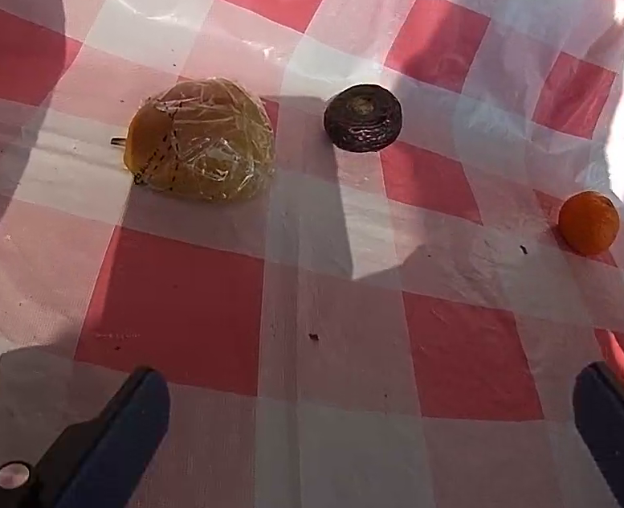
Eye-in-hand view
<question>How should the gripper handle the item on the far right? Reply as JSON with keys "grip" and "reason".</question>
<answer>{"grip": "gentle, around the sides", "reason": "it is round and could roll away or bruise if squeezed hard"}</answer>
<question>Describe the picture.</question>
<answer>A plastic-wrapped yellowish item, a dark flattened round object and a small orange fruit sit on a red and white checkered tablecloth, with dark gripper fingers at the lower edges.</answer>
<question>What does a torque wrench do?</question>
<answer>It tightens bolts or nuts to a set amount of turning force.</answer>
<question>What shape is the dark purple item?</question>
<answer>Round and flattened</answer>
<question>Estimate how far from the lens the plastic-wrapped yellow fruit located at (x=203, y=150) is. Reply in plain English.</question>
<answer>That's 174 millimeters.</answer>
